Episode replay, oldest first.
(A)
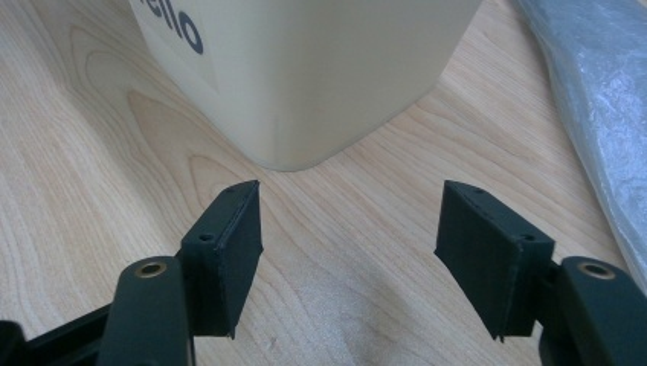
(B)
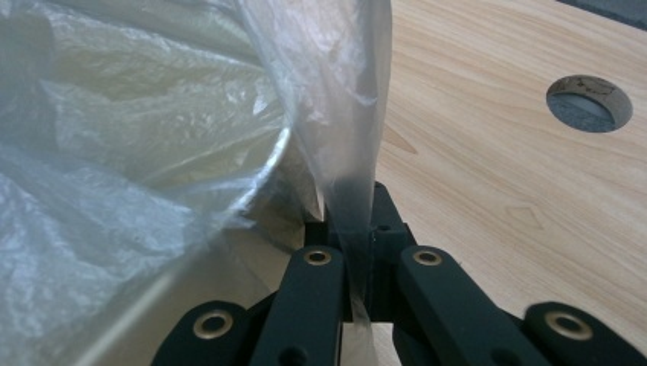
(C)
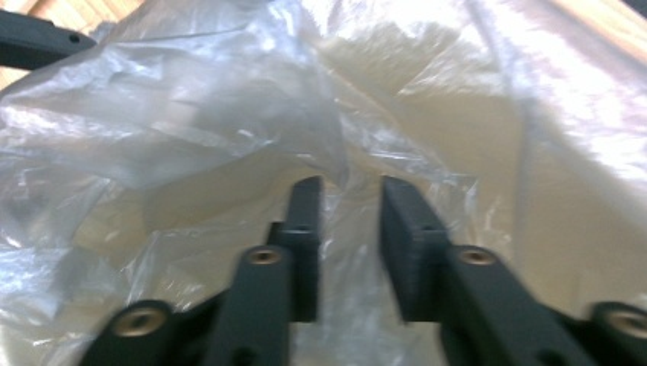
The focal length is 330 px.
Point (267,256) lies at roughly 7.0 cm from the camera.
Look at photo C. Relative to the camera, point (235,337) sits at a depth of 5.0 cm.
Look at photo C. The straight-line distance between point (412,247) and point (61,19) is 35.5 cm.
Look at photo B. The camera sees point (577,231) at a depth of 18.3 cm.
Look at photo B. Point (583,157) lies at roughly 20.3 cm from the camera.
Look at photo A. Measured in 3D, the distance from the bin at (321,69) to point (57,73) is 15.5 cm.
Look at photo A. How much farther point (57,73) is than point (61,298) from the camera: 6.0 cm.
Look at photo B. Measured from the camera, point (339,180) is 9.4 cm away.
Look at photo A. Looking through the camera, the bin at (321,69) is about 11.2 cm away.
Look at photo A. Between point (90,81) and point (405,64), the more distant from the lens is point (90,81).
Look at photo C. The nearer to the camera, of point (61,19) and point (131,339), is point (131,339).
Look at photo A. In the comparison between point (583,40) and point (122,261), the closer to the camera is point (122,261).
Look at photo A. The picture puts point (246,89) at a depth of 12.0 cm.
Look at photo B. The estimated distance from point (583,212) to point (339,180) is 17.3 cm.
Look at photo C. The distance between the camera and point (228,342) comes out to 4.9 cm.
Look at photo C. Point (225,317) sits 5.4 cm from the camera.
